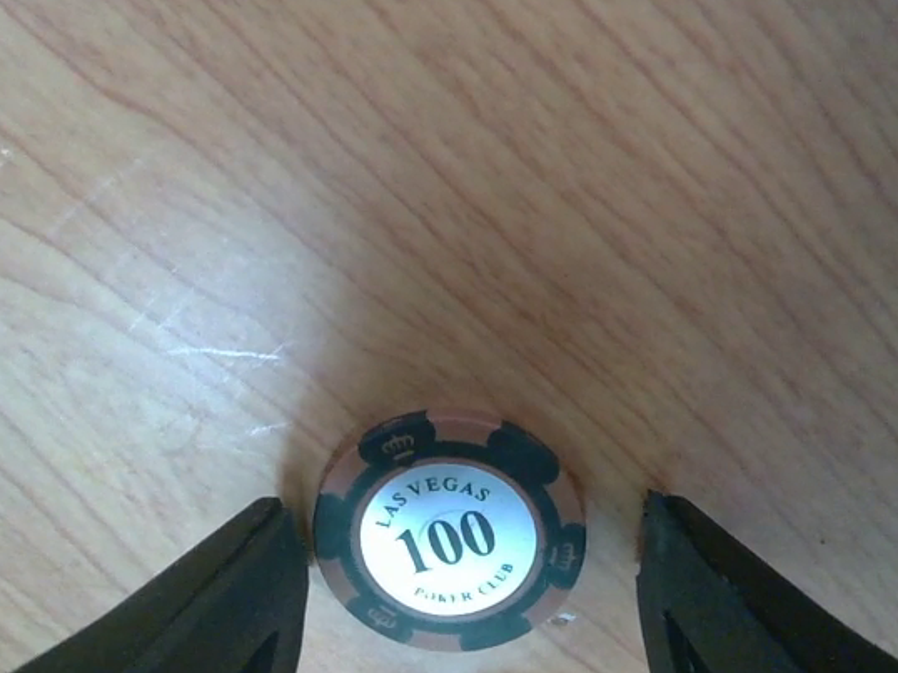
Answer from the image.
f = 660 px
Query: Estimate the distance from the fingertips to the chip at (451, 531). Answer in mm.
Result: 4 mm.
